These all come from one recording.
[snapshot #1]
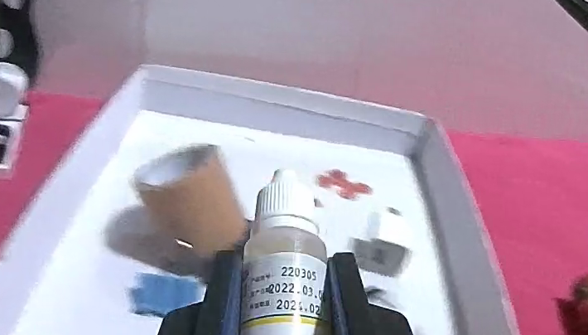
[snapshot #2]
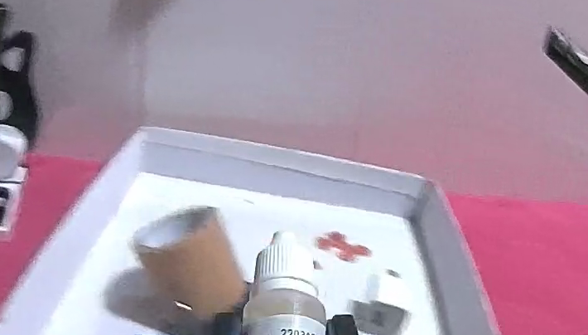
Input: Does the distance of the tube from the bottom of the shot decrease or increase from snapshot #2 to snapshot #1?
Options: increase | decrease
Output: increase
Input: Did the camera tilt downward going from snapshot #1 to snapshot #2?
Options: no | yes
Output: no
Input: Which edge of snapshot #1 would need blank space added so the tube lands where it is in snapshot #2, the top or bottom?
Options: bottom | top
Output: top
